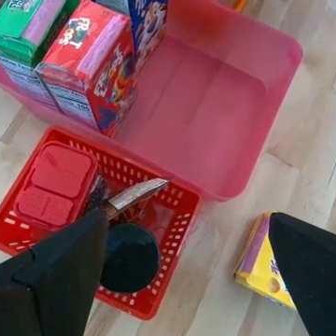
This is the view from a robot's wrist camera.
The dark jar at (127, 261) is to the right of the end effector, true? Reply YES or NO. NO.
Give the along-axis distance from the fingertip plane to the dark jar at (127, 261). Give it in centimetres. The dark jar at (127, 261) lies ahead of the gripper tips, along the gripper axis, by 6 centimetres.
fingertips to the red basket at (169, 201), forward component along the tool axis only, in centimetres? Along the gripper's pointing direction, the red basket at (169, 201) lies ahead of the fingertips by 18 centimetres.
